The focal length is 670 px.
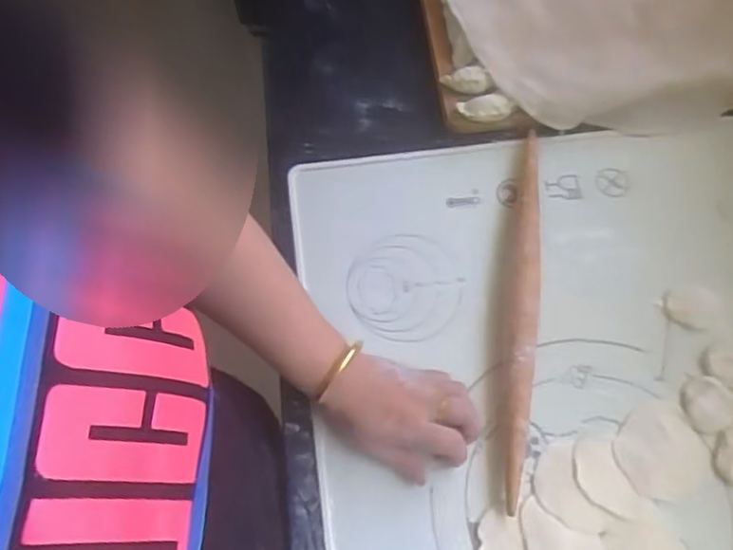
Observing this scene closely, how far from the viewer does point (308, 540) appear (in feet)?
1.683

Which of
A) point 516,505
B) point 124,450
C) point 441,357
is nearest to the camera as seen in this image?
point 124,450

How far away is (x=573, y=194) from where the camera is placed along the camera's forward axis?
63.1 centimetres

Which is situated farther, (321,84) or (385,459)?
(321,84)

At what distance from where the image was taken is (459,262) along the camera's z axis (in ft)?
1.969

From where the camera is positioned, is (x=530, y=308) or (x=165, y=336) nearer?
(x=165, y=336)

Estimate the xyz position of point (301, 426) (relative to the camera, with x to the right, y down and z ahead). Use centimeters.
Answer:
(-5.3, 12.4, 54.8)

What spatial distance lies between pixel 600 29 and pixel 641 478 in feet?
1.401

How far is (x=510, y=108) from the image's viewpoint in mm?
629

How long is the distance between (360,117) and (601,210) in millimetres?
252

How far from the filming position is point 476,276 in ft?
1.940

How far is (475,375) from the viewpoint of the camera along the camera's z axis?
21.93 inches

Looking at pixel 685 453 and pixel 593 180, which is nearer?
pixel 685 453

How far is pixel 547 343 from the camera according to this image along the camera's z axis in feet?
1.871

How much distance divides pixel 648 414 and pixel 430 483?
0.187 m

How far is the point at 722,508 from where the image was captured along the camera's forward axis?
20.26 inches

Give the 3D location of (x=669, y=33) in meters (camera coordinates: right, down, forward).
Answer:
(0.294, -0.235, 0.647)

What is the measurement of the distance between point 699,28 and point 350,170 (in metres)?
0.364

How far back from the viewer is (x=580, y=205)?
2.058 ft

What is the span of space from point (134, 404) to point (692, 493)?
45.1 centimetres

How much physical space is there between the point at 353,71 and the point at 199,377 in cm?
47.8

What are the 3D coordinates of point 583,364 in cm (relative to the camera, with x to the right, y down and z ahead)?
(18.4, 7.6, 56.4)

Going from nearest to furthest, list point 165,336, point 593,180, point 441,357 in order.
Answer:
point 165,336 → point 441,357 → point 593,180
